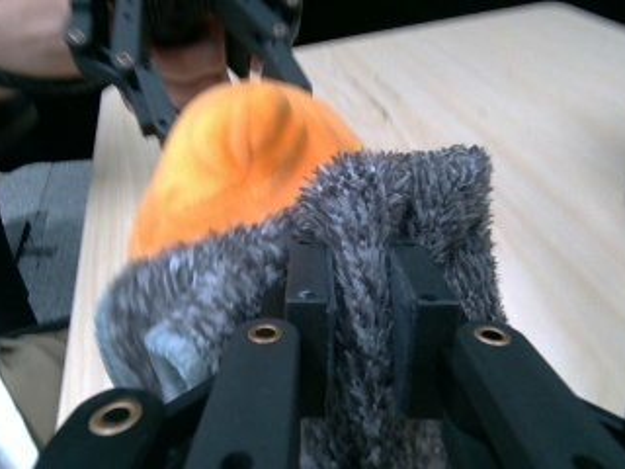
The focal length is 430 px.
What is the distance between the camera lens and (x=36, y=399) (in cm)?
29.3

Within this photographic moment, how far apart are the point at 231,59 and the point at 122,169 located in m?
0.174

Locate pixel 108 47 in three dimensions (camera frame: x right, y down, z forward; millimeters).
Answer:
(-90, -82, 185)

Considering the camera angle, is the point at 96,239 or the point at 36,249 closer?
the point at 96,239

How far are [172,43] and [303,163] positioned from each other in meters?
0.142

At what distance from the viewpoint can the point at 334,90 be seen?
0.435m

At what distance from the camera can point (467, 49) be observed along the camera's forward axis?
0.488m

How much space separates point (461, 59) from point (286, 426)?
505 mm

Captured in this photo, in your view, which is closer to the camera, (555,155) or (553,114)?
(555,155)

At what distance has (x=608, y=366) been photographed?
0.204 metres

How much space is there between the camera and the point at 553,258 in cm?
25.5

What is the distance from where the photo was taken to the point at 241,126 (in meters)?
0.121

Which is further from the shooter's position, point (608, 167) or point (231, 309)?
point (608, 167)

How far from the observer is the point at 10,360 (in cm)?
31.8

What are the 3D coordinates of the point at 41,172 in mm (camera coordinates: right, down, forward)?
(-1011, -230, 1572)

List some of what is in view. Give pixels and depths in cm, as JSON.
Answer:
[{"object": "grey sock", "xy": [385, 225], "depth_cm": 9.3}]

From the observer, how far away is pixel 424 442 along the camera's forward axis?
0.084 m

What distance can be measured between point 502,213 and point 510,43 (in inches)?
12.19
